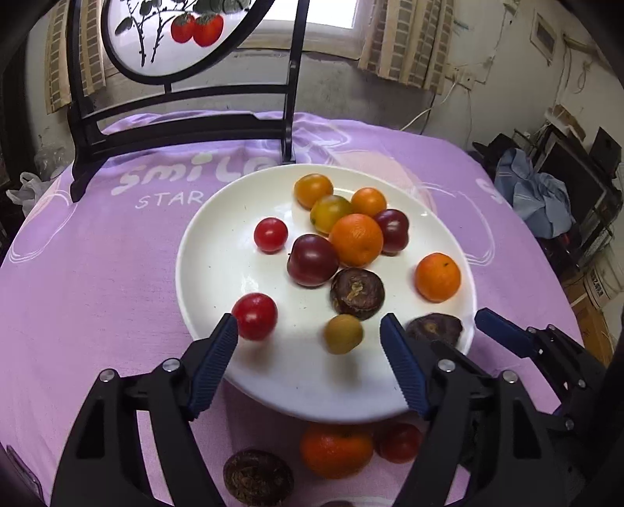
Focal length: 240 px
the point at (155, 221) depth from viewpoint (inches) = 8.5
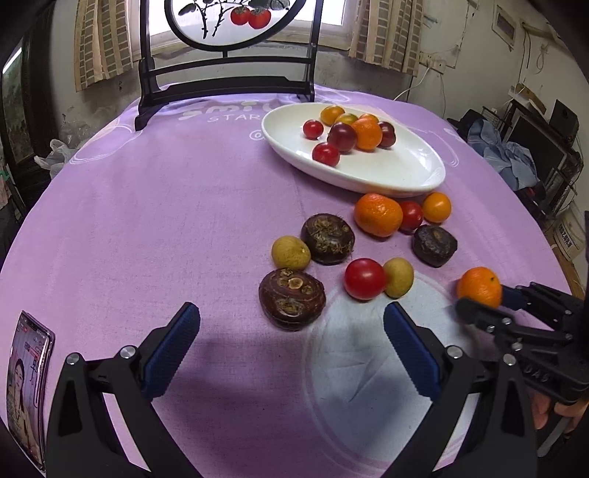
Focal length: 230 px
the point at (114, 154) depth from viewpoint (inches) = 10.0
